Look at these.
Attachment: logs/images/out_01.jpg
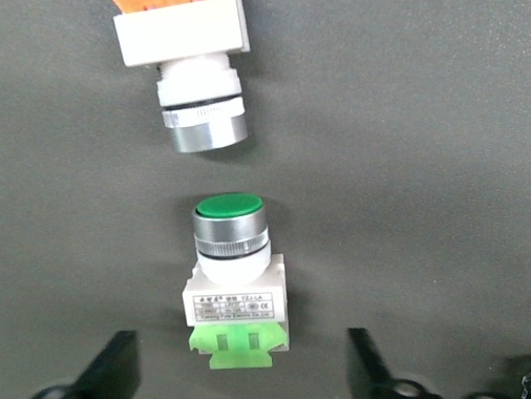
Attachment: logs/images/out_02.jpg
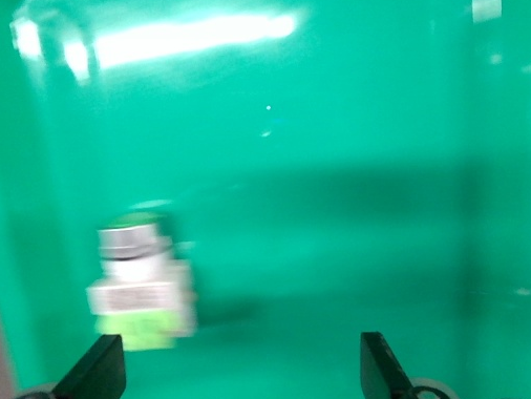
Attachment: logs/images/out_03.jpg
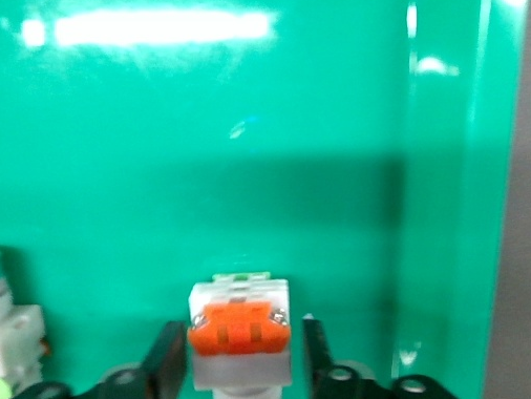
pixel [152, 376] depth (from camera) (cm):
12
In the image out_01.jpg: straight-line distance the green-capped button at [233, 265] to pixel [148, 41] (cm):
8
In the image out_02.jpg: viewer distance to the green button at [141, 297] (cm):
19
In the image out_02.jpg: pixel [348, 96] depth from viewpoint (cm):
19
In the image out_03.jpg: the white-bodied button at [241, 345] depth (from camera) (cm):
14
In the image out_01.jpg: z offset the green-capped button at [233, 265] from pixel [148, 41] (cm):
3
